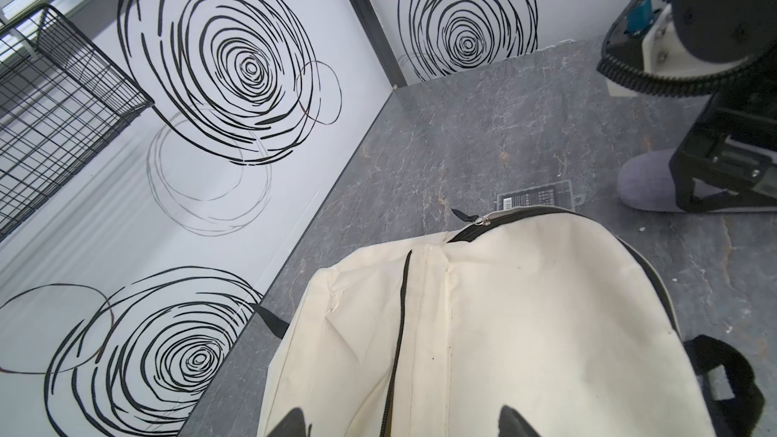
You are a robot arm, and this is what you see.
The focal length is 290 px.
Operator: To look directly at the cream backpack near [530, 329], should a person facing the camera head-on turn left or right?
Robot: left
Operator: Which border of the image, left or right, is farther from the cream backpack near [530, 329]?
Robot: left
